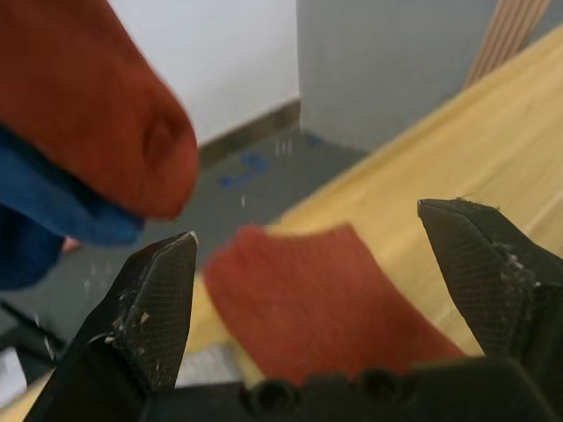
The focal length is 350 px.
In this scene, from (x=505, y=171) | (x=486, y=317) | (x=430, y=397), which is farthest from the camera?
(x=505, y=171)

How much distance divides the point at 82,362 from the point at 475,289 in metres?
0.081

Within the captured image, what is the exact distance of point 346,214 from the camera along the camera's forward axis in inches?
8.27

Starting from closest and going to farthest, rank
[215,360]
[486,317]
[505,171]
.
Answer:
[486,317] → [215,360] → [505,171]

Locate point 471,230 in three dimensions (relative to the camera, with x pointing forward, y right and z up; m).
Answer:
(0.077, 0.043, -0.004)

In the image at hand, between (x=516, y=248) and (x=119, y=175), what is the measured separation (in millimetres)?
114

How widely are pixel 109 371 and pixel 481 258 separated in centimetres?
7.8

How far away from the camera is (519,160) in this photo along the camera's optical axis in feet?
0.787

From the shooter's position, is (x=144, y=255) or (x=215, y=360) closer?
(x=144, y=255)

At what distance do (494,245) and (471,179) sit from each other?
0.601 ft

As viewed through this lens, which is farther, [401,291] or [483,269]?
[401,291]

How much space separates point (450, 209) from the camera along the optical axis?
88mm

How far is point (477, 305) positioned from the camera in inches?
3.02

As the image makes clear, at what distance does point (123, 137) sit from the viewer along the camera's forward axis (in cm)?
11.2

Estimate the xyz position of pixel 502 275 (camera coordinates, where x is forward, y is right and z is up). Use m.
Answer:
(0.067, 0.043, -0.012)

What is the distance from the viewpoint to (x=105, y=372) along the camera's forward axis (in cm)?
6.0

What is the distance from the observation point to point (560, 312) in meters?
0.059

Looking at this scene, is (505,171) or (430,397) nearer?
(430,397)

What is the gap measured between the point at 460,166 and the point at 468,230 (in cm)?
18.2

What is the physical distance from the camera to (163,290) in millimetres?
78

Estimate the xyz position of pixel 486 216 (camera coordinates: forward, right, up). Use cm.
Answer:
(8.0, 4.8, 0.0)

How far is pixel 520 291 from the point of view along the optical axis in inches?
2.47

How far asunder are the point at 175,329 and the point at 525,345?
74 mm
